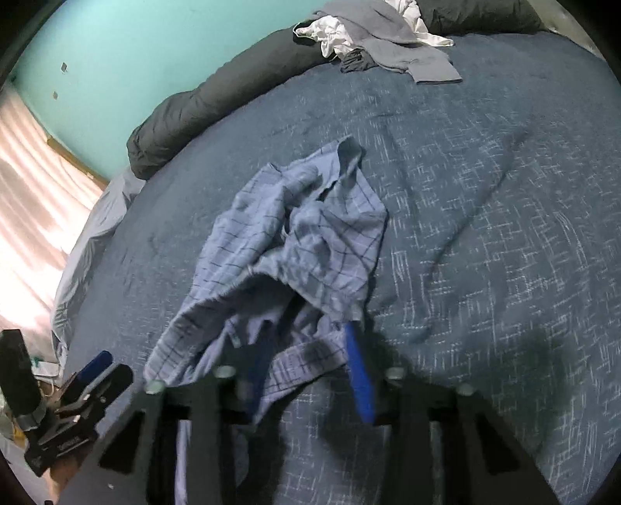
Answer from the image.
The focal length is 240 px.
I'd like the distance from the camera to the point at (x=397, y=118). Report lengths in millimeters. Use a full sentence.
From the viewpoint of this photo, the point at (x=397, y=118) is 230 millimeters away.
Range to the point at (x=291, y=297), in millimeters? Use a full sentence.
Relative to the camera, the point at (x=291, y=297) sits at a depth of 142 millimeters.
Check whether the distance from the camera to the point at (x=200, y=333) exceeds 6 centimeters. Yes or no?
yes
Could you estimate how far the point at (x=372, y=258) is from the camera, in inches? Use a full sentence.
The depth of the point at (x=372, y=258) is 6.0 inches.
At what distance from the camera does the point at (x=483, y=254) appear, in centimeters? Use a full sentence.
The camera is separated from the point at (x=483, y=254) by 11.9 centimeters.
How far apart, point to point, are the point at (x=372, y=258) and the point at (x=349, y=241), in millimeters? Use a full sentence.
distance from the point at (x=372, y=258) to the point at (x=349, y=241) is roughly 19 millimeters
